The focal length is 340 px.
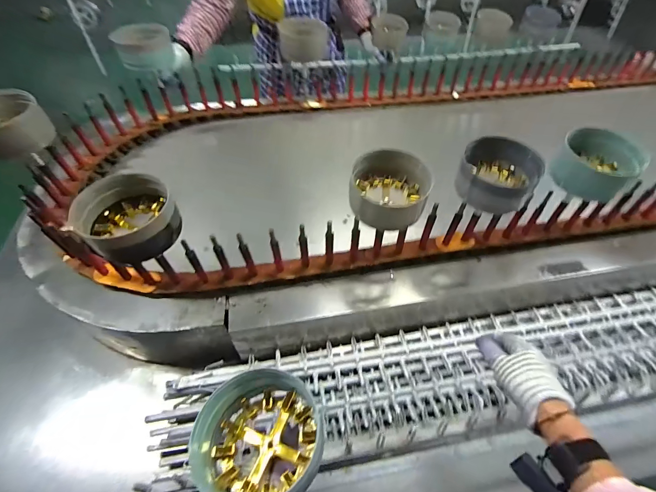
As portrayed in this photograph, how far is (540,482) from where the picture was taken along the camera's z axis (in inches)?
14.70

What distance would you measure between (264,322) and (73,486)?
47.7 cm

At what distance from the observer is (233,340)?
27.36 inches

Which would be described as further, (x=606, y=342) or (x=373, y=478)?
(x=606, y=342)

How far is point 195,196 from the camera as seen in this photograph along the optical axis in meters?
1.159

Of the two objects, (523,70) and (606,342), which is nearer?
(606,342)

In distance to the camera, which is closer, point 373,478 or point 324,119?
point 373,478

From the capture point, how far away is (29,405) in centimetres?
76.5

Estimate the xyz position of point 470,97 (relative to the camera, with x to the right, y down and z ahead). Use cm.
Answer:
(52.0, -53.6, 121.7)

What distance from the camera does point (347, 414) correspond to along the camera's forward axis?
0.649 meters

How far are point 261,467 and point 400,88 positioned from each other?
114.0 centimetres

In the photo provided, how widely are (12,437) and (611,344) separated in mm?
1299

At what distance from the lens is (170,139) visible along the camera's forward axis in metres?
1.085

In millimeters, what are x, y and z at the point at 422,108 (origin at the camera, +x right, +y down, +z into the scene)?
(341, -491, 1212)

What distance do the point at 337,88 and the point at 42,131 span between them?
30.78 inches

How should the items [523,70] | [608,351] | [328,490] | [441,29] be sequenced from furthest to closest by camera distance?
[441,29]
[523,70]
[608,351]
[328,490]

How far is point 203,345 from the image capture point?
78.1cm

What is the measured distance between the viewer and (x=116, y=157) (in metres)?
1.011

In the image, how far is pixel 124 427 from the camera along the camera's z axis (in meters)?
0.739

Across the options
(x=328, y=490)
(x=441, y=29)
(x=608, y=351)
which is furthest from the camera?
(x=441, y=29)

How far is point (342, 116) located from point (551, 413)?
1.067 m

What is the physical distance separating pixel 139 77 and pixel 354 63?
0.629 meters

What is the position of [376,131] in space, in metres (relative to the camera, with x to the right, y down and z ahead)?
(0.182, -0.419, 1.248)
